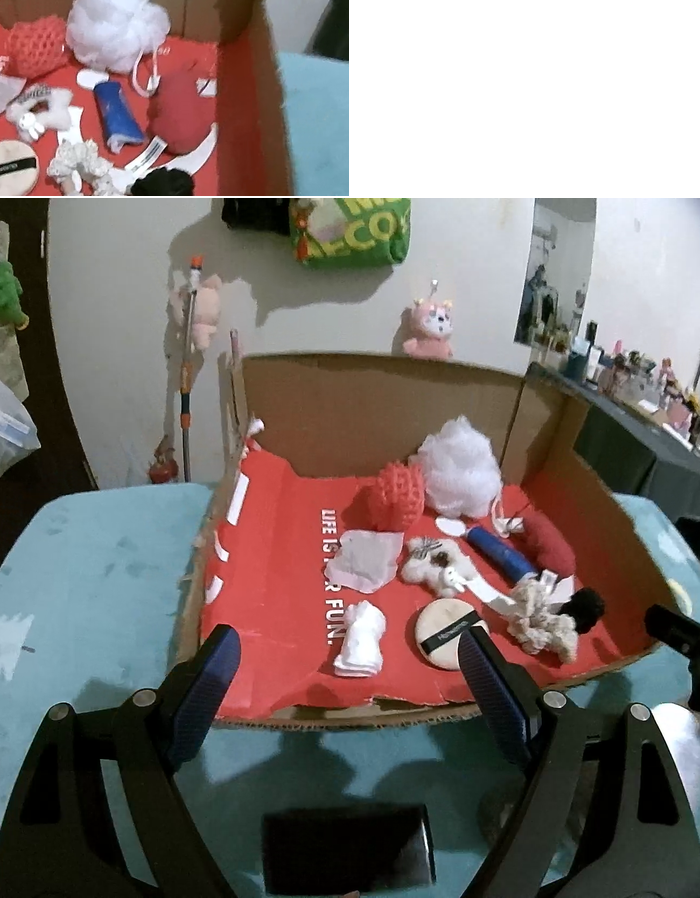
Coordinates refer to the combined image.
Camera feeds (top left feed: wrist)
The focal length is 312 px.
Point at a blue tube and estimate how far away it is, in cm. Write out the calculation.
Position in the image: (118, 116)
Edges: (101, 120), (130, 109)
Size in the image = sqrt((130 - 101)**2 + (120 - 109)**2) = 31 px
Actual size ~ 2.6 cm
Depth = focal length * actual size / size in the image = 312 * 2.6 / 31 = 26.2 cm
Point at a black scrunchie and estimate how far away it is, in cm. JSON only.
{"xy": [164, 195], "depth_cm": 18.4}
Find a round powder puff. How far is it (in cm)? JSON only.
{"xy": [7, 172], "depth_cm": 20.3}
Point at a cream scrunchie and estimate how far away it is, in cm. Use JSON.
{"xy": [95, 187], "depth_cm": 20.2}
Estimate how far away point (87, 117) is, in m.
0.262
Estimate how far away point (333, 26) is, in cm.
109.7
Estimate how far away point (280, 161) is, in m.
0.171
